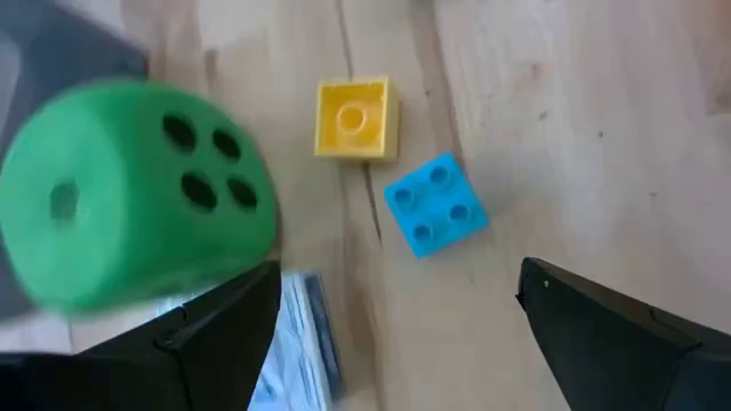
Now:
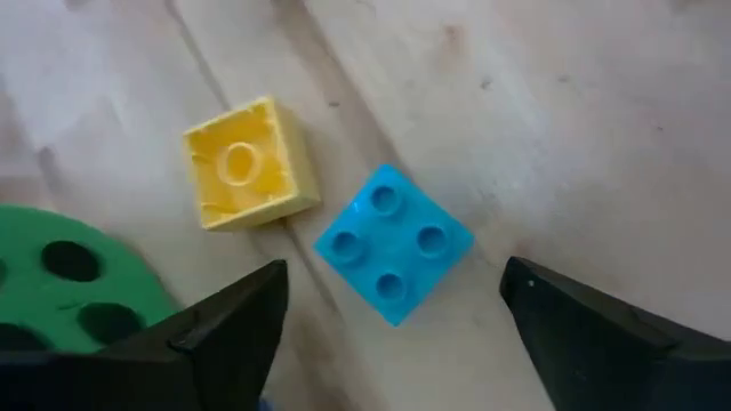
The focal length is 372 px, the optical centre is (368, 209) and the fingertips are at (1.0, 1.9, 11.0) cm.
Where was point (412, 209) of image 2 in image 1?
[454, 189]
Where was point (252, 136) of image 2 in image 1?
[366, 103]
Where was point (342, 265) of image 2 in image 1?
[395, 209]
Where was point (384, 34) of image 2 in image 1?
[485, 53]
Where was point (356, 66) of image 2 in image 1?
[455, 70]
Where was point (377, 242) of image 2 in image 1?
[424, 203]
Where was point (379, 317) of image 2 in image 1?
[409, 250]
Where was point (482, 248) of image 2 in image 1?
[494, 232]
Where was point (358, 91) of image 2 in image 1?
[450, 89]
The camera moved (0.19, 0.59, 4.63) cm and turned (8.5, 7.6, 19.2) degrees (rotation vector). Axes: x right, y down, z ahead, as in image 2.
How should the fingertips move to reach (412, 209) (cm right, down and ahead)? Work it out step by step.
Match in image 1: (454, 189)
Lens distortion: small
With the camera's turn undone = (454, 189) rotated by (-8.5, -7.6, -19.2) degrees = (402, 225)
Disparity in y = 225 - 209 = 16 px
Pixels from centre = 225 - 209 = 16 px
Depth = (focal length * move down - pixels from centre * move ahead) / disparity = (372 * 0.59 - 16 * 4.63) / 16 = (219.48 - 74.08) / 16 = 145.4 / 16 = 9.1 cm
Right of the camera = (x - centre x) * depth / focal length = (412 - 368) * 9.1 / 372 = 1.1 cm
Down from the camera = (y - centre y) * depth / focal length = (209 - 209) * 9.1 / 372 = 0.0 cm
Offset = (right, down, depth) - fingertips = (1.1, 0.0, 9.1) - (1.0, 1.9, 11.0) = (0.1, -1.9, -1.9) cm
Would the fingertips close on that exact spot? no
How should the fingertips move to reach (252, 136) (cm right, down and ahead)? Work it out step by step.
Match in image 1: (366, 103)
Lens distortion: small
With the camera's turn undone = (366, 103) rotated by (-8.5, -7.6, -19.2) degrees = (293, 173)
Disparity in x = 293 - 252 = 41 px
Pixels from centre = 293 - 368 = -75 px
Depth = (focal length * move right - pixels from centre * move ahead) / disparity = (372 * 0.19 - (-75) * 4.63) / 41 = (70.68 - (-347.25)) / 41 = 417.93 / 41 = 10.2 cm
Right of the camera = (x - centre x) * depth / focal length = (252 - 368) * 10.2 / 372 = -3.2 cm
Down from the camera = (y - centre y) * depth / focal length = (136 - 209) * 10.2 / 372 = -2.0 cm
Offset = (right, down, depth) - fingertips = (-3.2, -2.0, 10.2) - (1.0, 1.9, 11.0) = (-4.2, -3.9, -0.8) cm
Would the fingertips close on that exact spot? no
